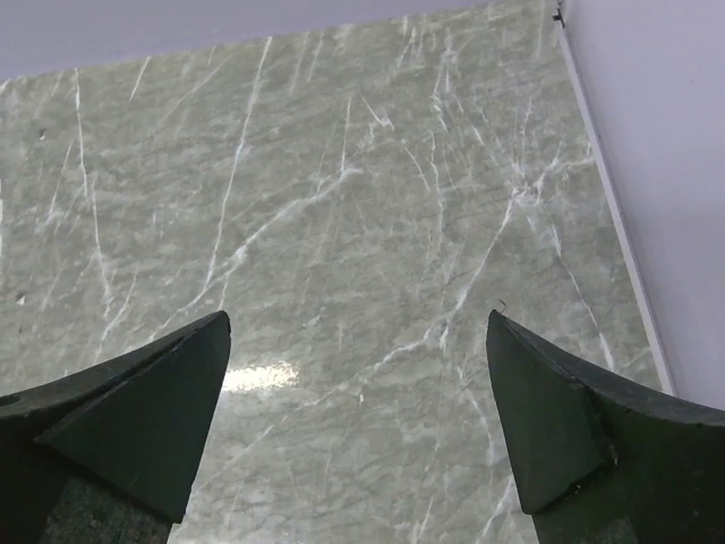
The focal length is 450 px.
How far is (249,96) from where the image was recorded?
0.50 m

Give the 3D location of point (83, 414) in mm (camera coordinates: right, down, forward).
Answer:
(-49, 25, 76)

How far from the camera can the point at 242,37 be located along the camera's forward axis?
1.728 ft

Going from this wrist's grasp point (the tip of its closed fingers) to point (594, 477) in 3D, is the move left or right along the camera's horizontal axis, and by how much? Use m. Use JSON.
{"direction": "right", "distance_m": 0.044}

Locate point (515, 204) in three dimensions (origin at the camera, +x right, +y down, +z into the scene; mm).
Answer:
(143, -64, 440)

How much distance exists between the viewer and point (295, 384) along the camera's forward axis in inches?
16.00

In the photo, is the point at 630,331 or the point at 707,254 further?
the point at 630,331

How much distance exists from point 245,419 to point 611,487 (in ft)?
1.24

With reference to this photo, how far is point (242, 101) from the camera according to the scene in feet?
1.65

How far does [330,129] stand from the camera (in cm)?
48.2

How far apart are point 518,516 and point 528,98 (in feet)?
1.33

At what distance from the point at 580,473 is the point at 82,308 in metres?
0.49

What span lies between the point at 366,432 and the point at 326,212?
0.704 feet

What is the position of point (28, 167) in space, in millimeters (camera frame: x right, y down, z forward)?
(-389, -116, 501)

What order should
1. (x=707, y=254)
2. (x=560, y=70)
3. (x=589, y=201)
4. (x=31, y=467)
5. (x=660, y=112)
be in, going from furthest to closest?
1. (x=560, y=70)
2. (x=589, y=201)
3. (x=660, y=112)
4. (x=707, y=254)
5. (x=31, y=467)

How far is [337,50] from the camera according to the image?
513mm

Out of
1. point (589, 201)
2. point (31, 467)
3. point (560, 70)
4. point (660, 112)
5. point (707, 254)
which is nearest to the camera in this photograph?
point (31, 467)

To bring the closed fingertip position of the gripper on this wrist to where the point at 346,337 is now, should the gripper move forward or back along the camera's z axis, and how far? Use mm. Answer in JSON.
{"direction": "forward", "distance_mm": 266}

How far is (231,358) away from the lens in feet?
1.37

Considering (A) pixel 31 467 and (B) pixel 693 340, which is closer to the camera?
(A) pixel 31 467

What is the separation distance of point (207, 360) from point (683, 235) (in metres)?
0.40

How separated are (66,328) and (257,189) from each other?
0.23 m

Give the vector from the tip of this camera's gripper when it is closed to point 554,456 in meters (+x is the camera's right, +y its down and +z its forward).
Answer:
(0.044, 0.021, -0.056)

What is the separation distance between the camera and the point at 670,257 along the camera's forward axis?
391 millimetres

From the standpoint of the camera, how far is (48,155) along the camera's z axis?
0.50m

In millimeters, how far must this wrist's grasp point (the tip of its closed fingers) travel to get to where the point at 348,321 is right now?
272

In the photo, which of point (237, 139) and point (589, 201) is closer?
point (589, 201)
